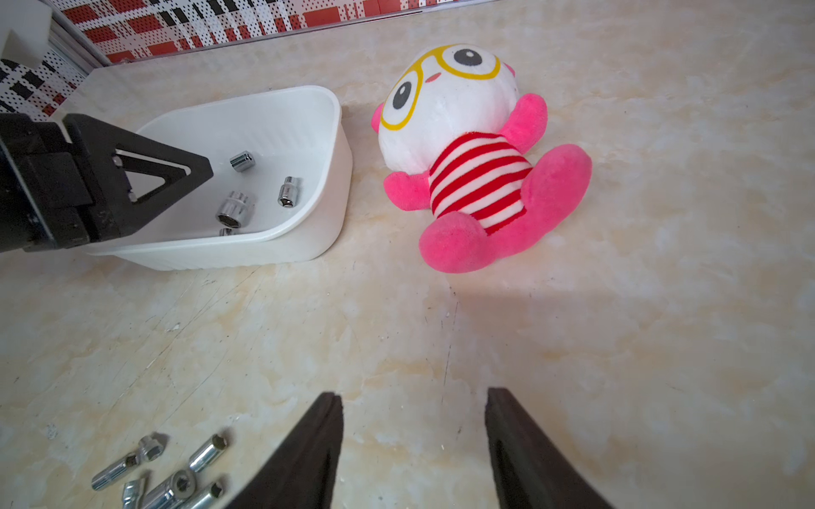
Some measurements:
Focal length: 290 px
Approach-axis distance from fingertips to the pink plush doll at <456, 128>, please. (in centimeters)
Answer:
approx. 15.7 centimeters
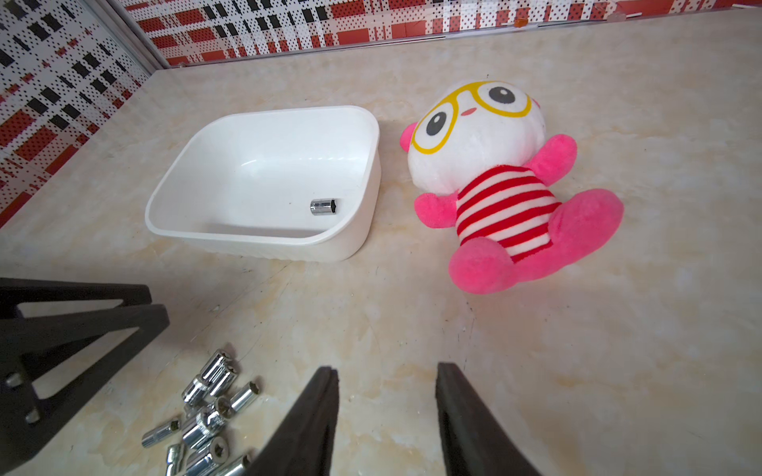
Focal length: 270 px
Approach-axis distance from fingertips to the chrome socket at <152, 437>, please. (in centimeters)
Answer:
approx. 6.6 centimeters
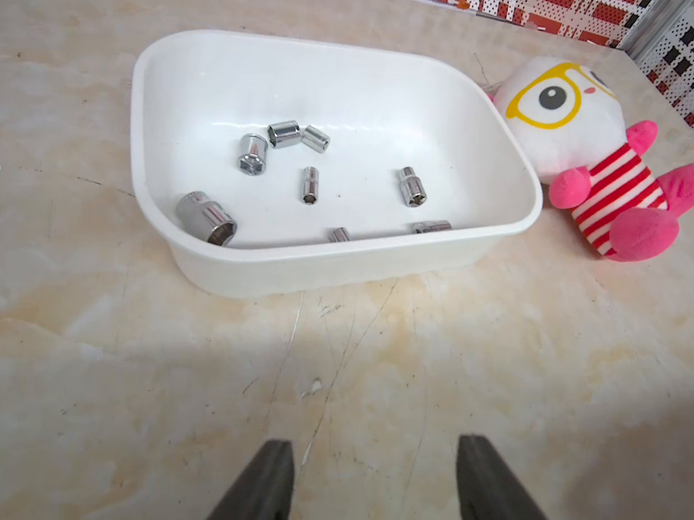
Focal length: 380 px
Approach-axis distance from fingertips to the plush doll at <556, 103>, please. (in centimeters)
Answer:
approx. 27.1 centimeters
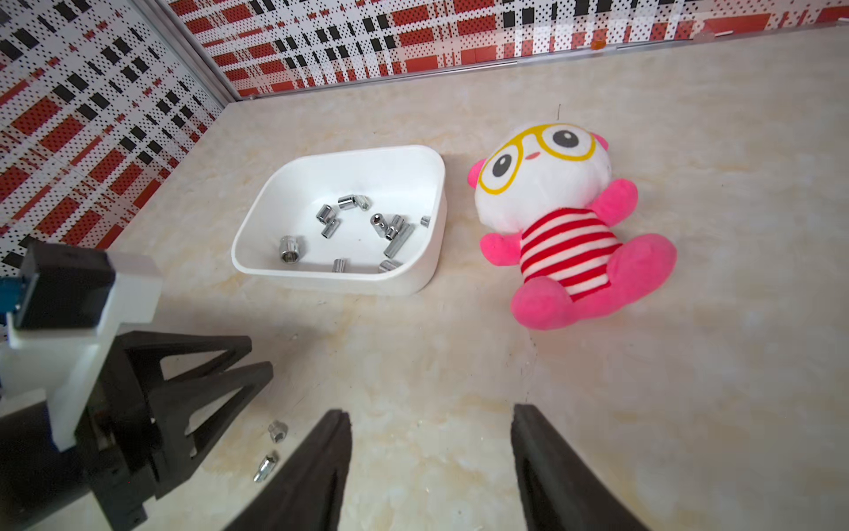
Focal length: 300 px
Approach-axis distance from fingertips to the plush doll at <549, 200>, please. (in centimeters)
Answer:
approx. 17.8 centimeters
